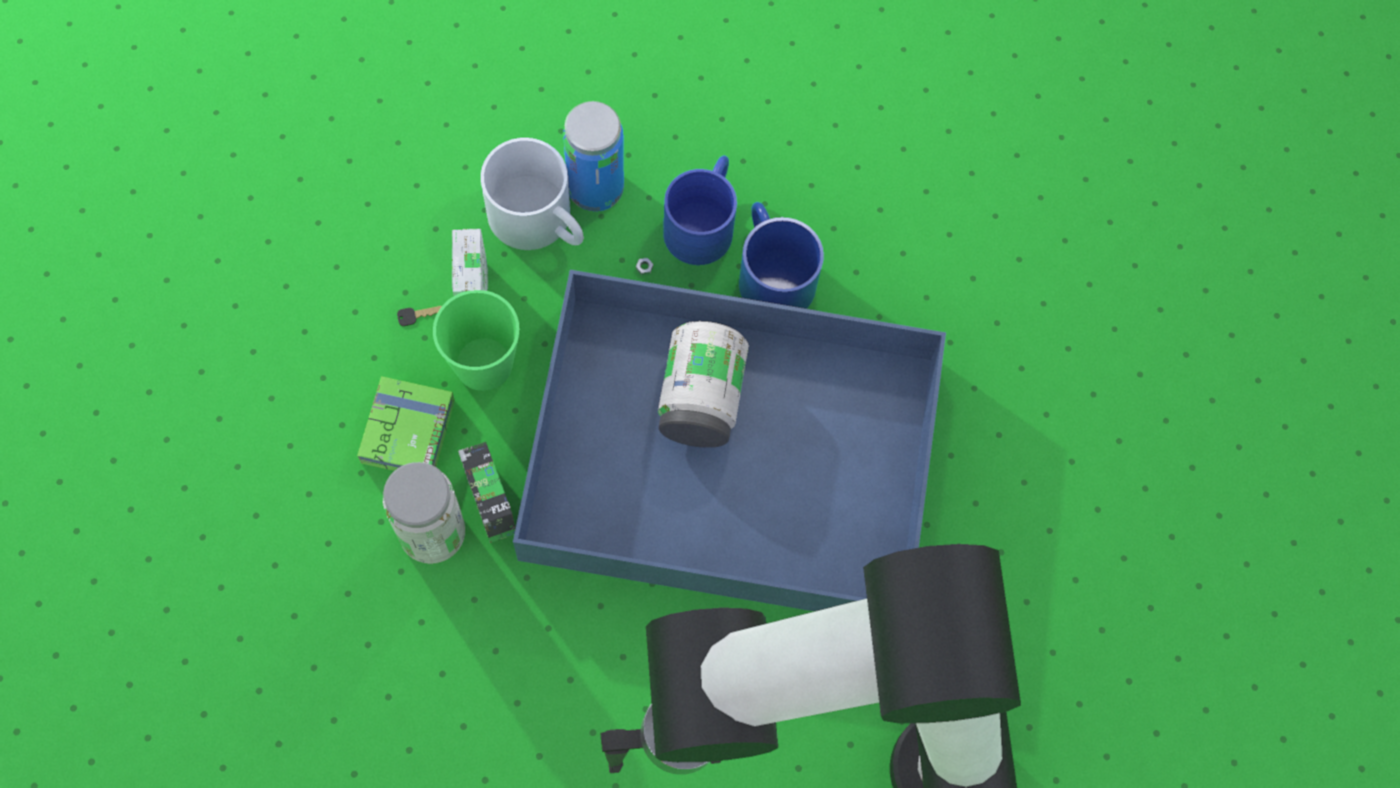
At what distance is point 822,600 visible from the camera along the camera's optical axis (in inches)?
69.79

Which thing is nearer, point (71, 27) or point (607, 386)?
point (607, 386)

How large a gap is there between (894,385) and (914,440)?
0.213 ft

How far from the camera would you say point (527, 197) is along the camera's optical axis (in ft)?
6.447

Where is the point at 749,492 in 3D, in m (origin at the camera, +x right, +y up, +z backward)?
(0.052, -0.104, -1.859)

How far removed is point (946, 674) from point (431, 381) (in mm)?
956

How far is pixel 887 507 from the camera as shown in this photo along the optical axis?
1.859m

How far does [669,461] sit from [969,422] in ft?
1.068

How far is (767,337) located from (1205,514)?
0.501m

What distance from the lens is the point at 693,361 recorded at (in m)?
1.822

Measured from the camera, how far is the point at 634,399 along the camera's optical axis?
6.201ft

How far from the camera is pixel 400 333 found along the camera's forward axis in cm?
191.0

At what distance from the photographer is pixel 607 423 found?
1880 mm

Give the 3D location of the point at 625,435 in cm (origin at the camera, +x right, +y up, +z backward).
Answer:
(-7.9, -4.4, -187.6)

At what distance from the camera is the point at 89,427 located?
186.2 cm

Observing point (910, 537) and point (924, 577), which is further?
point (910, 537)

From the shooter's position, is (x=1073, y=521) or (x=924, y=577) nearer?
(x=924, y=577)
